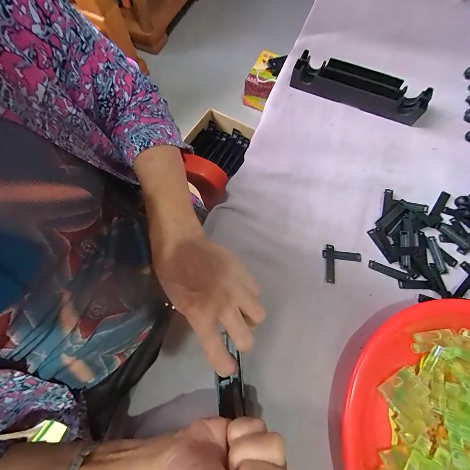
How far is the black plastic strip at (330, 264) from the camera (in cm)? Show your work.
Edge pixels: (330, 244), (330, 283)
Real size ≈ 4.6 cm
Size in pixels = 283 - 244 = 39 px
Focal length ≈ 230 px
Distance from the camera = focal length · real size / size in pixels = 230 · 4.6 / 39 = 27.1 cm
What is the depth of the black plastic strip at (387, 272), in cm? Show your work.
Edge pixels: (368, 263), (411, 279)
Real size ≈ 5.5 cm
Size in pixels = √((411 - 368)² + (279 - 263)²) = 46 px
Distance from the camera = focal length · real size / size in pixels = 230 · 5.5 / 46 = 27.5 cm
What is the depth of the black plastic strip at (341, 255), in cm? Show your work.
Edge pixels: (322, 253), (361, 259)
Real size ≈ 4.9 cm
Size in pixels = √((361 - 322)² + (259 - 253)²) = 39 px
Distance from the camera = focal length · real size / size in pixels = 230 · 4.9 / 39 = 28.9 cm
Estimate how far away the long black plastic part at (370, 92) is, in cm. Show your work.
Edge pixels: (293, 68), (427, 108)
Real size ≈ 21.0 cm
Size in pixels = √((427 - 293)² + (108 - 68)²) = 140 px
Distance from the camera = focal length · real size / size in pixels = 230 · 21.0 / 140 = 34.5 cm
